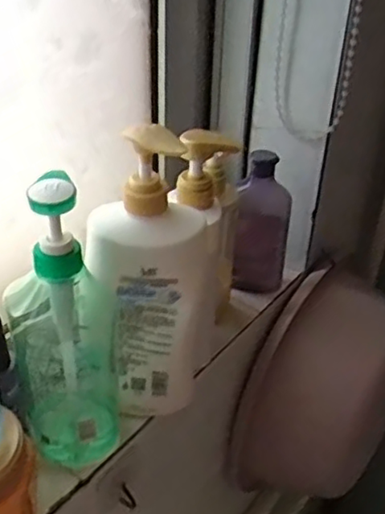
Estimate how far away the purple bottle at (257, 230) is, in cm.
75.6
